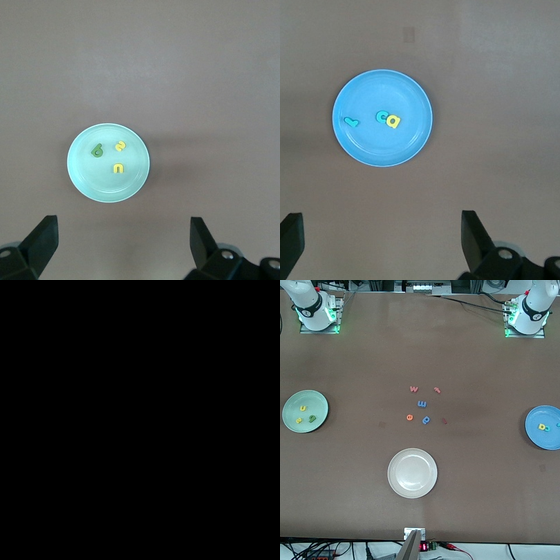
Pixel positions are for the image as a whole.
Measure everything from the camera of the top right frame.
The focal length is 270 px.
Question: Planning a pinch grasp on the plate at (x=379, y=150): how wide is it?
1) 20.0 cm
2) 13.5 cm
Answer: 1) 20.0 cm

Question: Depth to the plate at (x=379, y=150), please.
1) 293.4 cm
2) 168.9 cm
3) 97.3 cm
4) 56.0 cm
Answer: 4) 56.0 cm

